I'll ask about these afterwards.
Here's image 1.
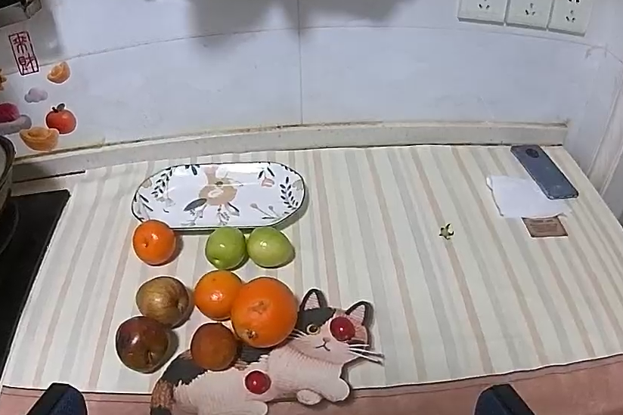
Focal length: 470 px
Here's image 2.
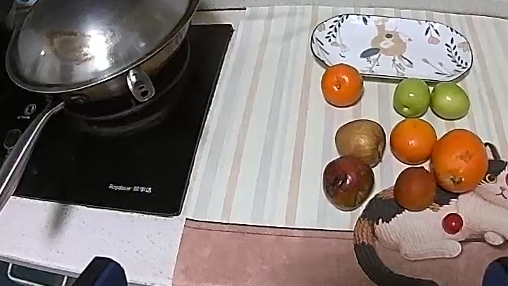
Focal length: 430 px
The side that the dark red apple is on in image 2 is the right.
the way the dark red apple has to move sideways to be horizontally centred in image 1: right.
